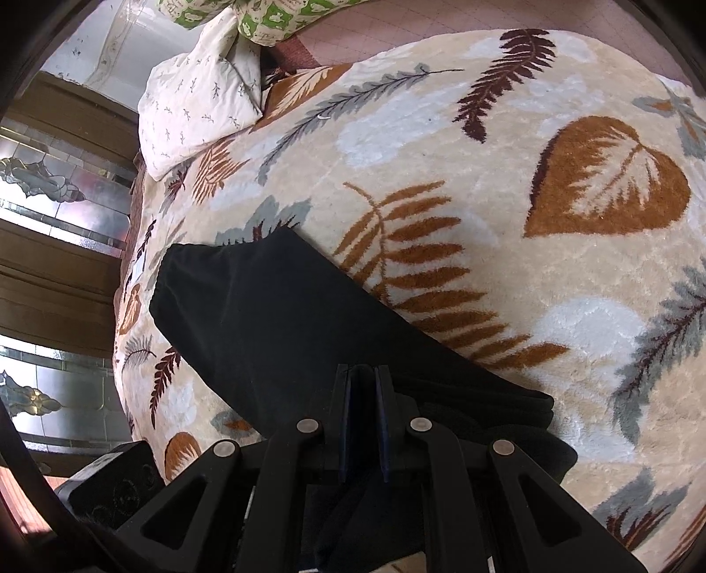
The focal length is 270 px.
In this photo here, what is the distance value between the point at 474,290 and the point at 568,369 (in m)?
0.074

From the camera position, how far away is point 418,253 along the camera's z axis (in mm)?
172

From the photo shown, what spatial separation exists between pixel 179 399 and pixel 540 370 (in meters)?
0.373

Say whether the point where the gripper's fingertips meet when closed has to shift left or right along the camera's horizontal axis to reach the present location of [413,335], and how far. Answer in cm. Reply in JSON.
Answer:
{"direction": "right", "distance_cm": 3.0}

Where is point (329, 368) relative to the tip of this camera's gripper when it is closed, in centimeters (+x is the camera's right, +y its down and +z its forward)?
(-2.0, 0.5, 3.7)

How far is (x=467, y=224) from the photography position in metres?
0.158

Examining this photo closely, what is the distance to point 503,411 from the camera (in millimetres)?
118

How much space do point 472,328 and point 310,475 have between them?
0.388 feet

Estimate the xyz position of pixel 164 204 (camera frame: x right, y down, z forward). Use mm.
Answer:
(-440, -221, 464)

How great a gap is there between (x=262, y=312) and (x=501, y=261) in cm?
17.3

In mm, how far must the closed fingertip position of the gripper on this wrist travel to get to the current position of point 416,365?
34

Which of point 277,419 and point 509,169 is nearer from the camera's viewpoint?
point 509,169

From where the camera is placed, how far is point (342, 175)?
0.217 m

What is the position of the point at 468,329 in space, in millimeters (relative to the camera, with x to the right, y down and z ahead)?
(62, 15, 147)

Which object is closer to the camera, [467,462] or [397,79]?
[467,462]

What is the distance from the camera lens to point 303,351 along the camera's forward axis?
0.582 feet

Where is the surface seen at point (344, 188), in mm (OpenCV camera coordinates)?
(-13, -96, 213)

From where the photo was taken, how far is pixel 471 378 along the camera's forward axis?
13.2cm

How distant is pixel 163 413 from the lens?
29.1cm

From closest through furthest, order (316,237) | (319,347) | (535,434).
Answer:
(535,434) → (319,347) → (316,237)

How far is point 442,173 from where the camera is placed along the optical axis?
0.172m

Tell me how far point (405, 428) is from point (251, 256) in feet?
0.654

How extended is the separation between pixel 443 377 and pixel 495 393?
0.030m

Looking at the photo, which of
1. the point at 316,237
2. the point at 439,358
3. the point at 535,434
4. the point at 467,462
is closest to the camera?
the point at 467,462

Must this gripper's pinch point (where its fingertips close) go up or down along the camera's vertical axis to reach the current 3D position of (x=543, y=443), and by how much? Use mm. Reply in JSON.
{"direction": "down", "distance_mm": 35}

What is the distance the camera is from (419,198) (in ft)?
0.582

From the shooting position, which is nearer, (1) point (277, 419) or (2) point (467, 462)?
(2) point (467, 462)
